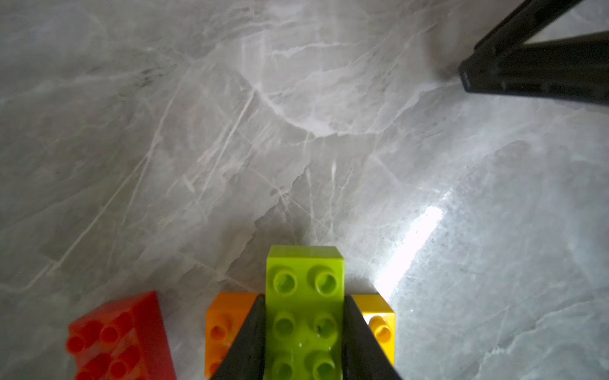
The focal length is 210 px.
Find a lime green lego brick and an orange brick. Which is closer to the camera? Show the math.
Lime green lego brick: at (305, 271), depth: about 8.5 cm
Orange brick: at (231, 305), depth: about 11.1 cm
Depths: 8.5 < 11.1
Answer: lime green lego brick
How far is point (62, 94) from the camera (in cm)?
12.2
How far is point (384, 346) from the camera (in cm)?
10.8
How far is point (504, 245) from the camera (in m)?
0.132
